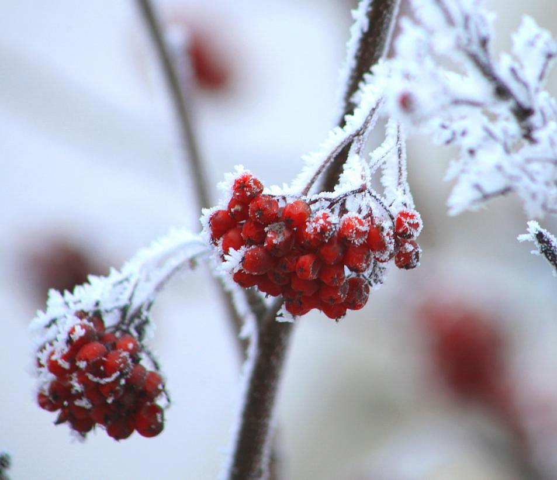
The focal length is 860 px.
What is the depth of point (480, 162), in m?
0.22
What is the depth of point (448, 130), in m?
0.22
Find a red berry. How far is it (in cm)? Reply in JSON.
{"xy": [149, 420], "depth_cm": 25.0}
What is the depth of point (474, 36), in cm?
21.4
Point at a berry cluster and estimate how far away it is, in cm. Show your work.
Position in the image: (310, 247)
Opposite edges: (208, 228), (415, 265)
Size in the image = sqrt((415 - 208)^2 + (265 - 228)^2) = 210 px
Physical size ≈ 5.5 cm
Distance from the camera = focal length * physical size / size in the image = 860 * 5.5 / 210 = 22.5 cm
